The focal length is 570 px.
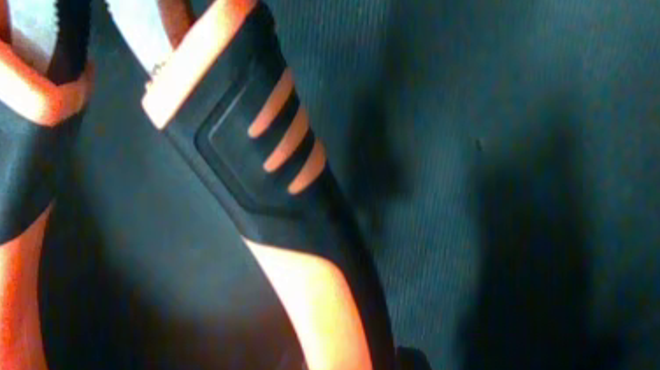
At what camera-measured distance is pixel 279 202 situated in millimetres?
69

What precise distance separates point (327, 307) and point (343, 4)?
6.1 centimetres

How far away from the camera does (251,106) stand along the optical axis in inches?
2.55

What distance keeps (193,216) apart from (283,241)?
55 mm

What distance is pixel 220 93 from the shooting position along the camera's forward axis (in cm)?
6.4

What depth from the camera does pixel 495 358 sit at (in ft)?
0.425

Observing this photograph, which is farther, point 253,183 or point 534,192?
point 534,192

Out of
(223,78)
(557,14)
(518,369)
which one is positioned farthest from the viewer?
(518,369)

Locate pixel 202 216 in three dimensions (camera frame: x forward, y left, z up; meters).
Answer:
(0.121, 0.027, -0.007)

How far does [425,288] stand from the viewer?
12.5 cm

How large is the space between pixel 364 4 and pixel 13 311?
0.254 ft

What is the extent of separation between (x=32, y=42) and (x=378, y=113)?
0.065 meters

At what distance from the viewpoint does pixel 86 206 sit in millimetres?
121

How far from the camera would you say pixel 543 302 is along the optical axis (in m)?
0.125

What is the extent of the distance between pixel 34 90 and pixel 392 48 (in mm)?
66

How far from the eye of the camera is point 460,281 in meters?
0.125

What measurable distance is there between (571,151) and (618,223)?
0.020 metres

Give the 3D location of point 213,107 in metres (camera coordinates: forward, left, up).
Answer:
(0.065, 0.013, 0.009)

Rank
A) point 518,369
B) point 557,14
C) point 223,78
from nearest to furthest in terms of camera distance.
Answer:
point 223,78, point 557,14, point 518,369

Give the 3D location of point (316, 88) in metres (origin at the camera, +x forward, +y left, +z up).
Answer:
(0.113, 0.003, 0.019)

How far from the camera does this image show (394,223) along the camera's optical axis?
0.121m

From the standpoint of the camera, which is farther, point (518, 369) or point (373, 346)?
point (518, 369)

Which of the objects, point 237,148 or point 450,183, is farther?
point 450,183
